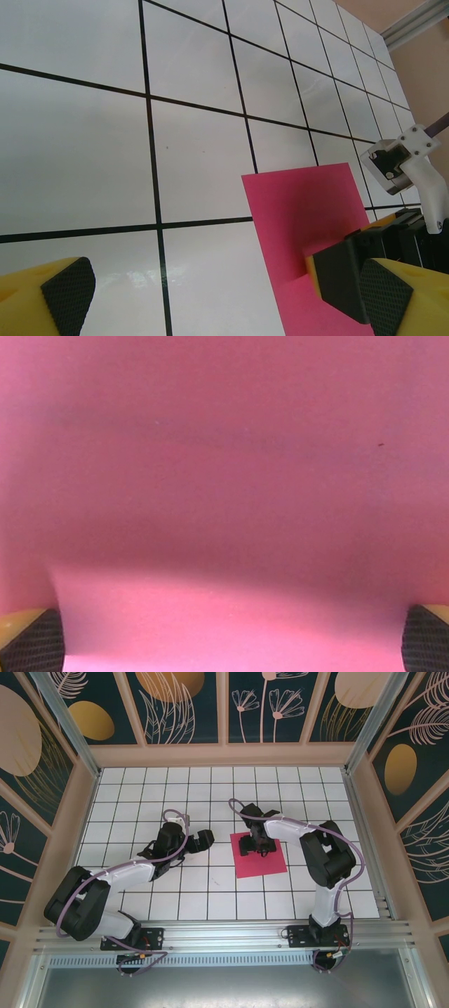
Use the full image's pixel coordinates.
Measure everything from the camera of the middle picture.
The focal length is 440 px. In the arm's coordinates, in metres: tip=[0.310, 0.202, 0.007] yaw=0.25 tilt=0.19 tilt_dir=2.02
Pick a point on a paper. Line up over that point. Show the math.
Paper: at (224, 362)
Where the gripper would land: (233, 628)
Offset right in the image ≈ 0.000 m
Offset up in the image ≈ 0.055 m
Image right, in the arm's axes = (cos(yaw), sin(yaw)) = (cos(0.25), sin(0.25)) = (0.969, 0.247)
Image up, in the arm's axes = (-sin(yaw), cos(yaw)) = (-0.247, 0.969)
Move = offset right × image right + offset up × image up = 0.000 × (0.969, 0.247) + 0.055 × (-0.247, 0.969) = (-0.014, 0.053) m
Goal = tip + move = (0.310, 0.202) + (-0.014, 0.053) = (0.296, 0.255) m
Distance to move = √((-0.014)² + 0.053²) = 0.055 m
Lined up before moving (within 0.02 m)? 0.055 ≥ 0.02, so no
